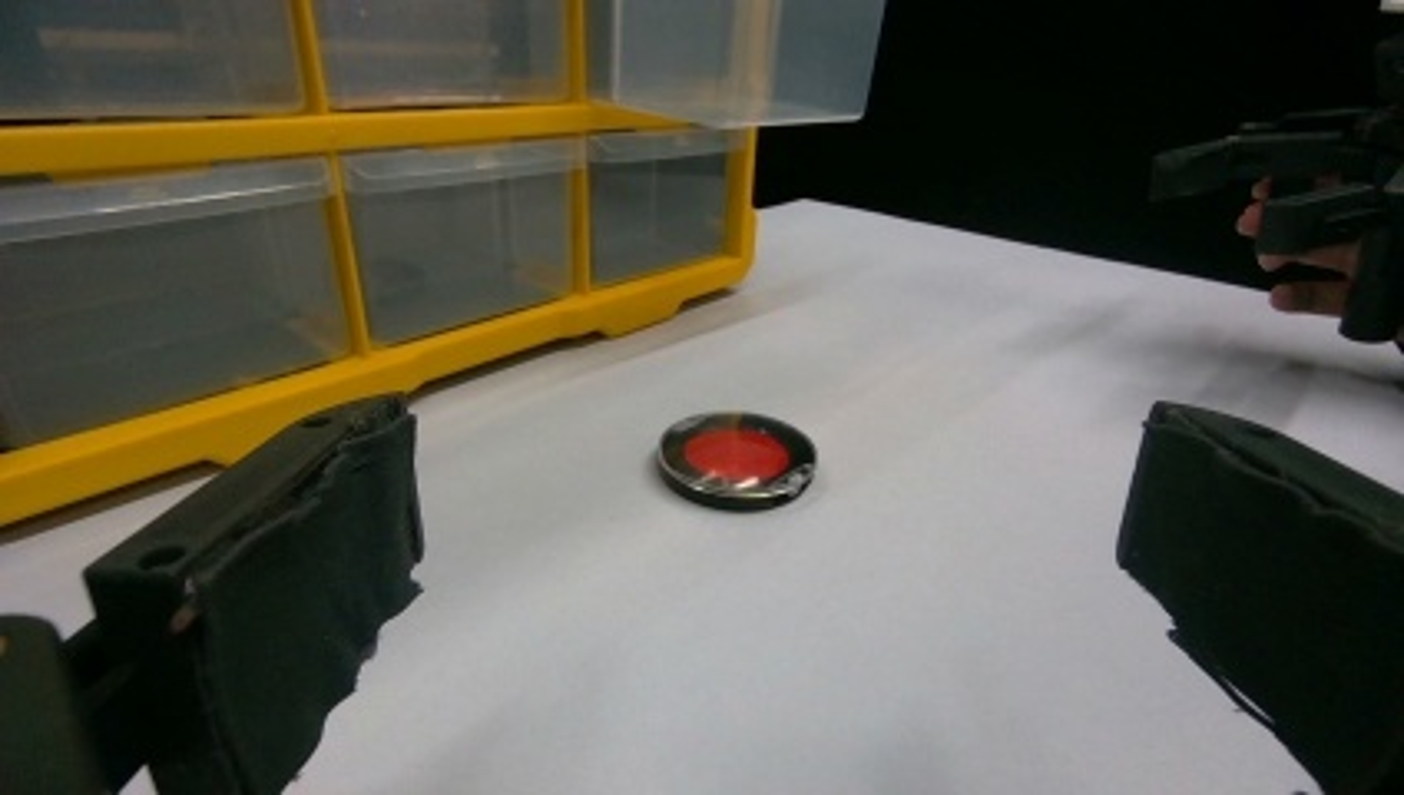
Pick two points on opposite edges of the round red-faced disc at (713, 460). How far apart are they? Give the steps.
Physical size: about 5.8 cm
Opposite edges: (660, 460), (812, 460)
Apparent size = 812 - 660 = 152 px
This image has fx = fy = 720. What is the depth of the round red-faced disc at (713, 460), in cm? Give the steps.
Depth = focal length * physical size / apparent size = 720 * 5.8 / 152 = 27.5 cm
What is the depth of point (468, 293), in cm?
33.4
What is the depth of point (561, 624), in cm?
20.6
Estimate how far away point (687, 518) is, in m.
0.254
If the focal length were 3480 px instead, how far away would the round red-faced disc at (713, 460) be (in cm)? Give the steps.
Depth = focal length * physical size / apparent size = 3480 * 5.8 / 152 = 132.8 cm
